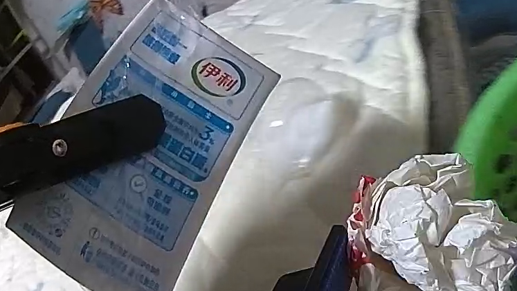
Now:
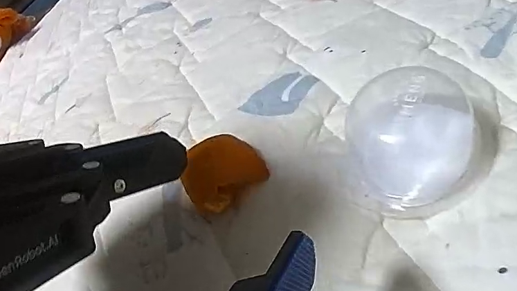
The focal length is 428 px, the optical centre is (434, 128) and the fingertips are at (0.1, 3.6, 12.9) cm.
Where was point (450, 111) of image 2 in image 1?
[320, 104]
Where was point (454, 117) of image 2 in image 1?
[322, 106]
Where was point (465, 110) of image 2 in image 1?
[330, 100]
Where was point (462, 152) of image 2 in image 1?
[330, 126]
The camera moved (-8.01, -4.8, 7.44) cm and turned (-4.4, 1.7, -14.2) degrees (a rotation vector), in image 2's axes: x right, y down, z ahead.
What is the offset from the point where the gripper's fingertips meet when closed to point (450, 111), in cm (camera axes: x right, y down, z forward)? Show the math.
In image 1: (320, 104)
Lens distortion: small
Corrected for the turn = (320, 104) rotated by (4.4, -1.7, 14.2) degrees = (319, 41)
Shift in x = 319 - 450 = -131 px
Pixels from centre = 319 - 434 = -115 px
Depth = (focal length · move right - pixels from centre · move ahead) / shift = (428 · (-8.01) - (-115) · 7.44) / (-131) = (-3428.28 - (-855.6)) / (-131) = -2572.68 / (-131) = 19.6 cm
Right of the camera = (x - centre x) · depth / focal length = (450 - 434) · 19.6 / 428 = 0.7 cm
Down from the camera = (y - centre y) · depth / focal length = (111 - 128) · 19.6 / 428 = -0.8 cm
From the fingertips = (right, down, depth) - fingertips = (0.7, -0.8, 19.6) - (0.1, 3.6, 12.9) = (0.6, -4.4, 6.7) cm
Would the fingertips close on that exact spot? no
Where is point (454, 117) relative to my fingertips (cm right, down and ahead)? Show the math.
In image 1: (322, 106)
Lens distortion: small
Corrected for the turn = (322, 106) rotated by (4.4, -1.7, 14.2) degrees = (320, 44)
Shift in x = 320 - 454 = -134 px
Pixels from centre = 320 - 434 = -114 px
Depth = (focal length · move right - pixels from centre · move ahead) / shift = (428 · (-8.01) - (-114) · 7.44) / (-134) = (-3428.28 - (-848.16)) / (-134) = -2580.12 / (-134) = 19.3 cm
Right of the camera = (x - centre x) · depth / focal length = (454 - 434) · 19.3 / 428 = 0.9 cm
Down from the camera = (y - centre y) · depth / focal length = (117 - 128) · 19.3 / 428 = -0.5 cm
From the fingertips = (right, down, depth) - fingertips = (0.9, -0.5, 19.3) - (0.1, 3.6, 12.9) = (0.8, -4.1, 6.4) cm
Would the fingertips close on that exact spot? no
